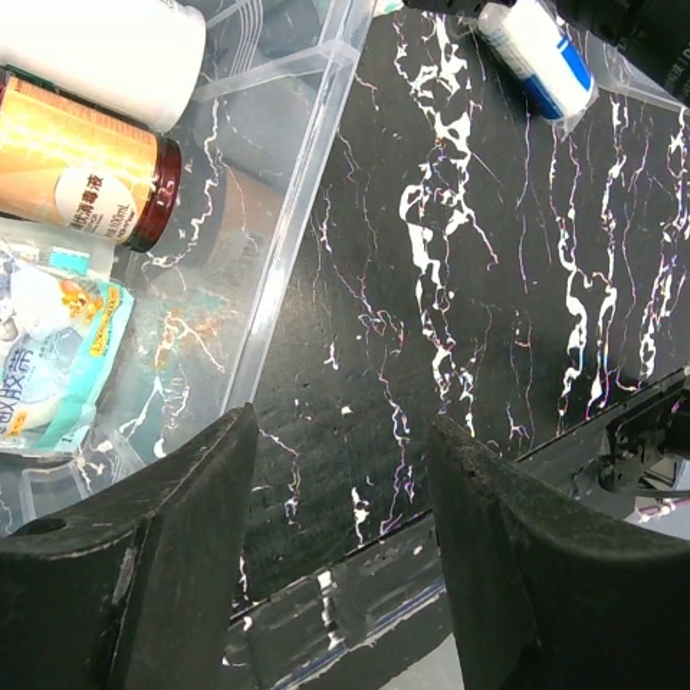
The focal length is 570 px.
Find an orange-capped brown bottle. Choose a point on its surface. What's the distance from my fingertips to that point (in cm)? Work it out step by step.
Where the fingertips would meet: pixel (337, 420), depth ≈ 14.9 cm
Orange-capped brown bottle: pixel (17, 150), depth ≈ 17.3 cm
Ahead = object depth - fingertip depth = 17.3 - 14.9 = 2.4 cm
Right of the fingertips ≈ -9.9 cm
Down from the fingertips ≈ -8.0 cm
Straight-line distance = √(ahead² + right² + down²) = √(2.4² + (-9.9)² + (-8.0)²) = 13.0 cm
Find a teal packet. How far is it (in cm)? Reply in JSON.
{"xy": [7, 341], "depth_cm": 18.6}
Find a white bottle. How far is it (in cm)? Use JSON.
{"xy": [122, 53], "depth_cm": 18.4}
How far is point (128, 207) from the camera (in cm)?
19.6
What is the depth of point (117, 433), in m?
0.25
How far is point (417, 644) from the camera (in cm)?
41.3
